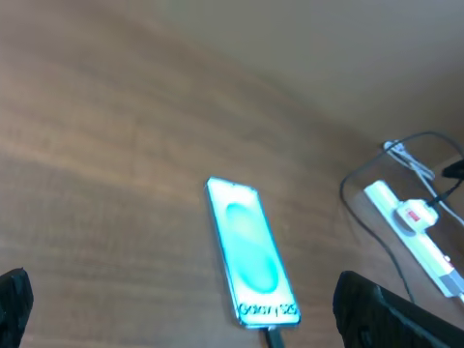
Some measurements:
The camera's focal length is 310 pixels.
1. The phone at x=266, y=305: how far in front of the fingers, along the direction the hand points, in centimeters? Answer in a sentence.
Depth-wise, along the approach, the phone at x=266, y=305 lies in front of the fingers by 11.6 centimetres.
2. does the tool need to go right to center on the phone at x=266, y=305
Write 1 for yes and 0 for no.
1
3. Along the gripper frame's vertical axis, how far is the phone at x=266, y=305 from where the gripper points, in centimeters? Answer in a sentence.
In gripper coordinates, the vertical correction needed to align with the phone at x=266, y=305 is 14.1 centimetres down.
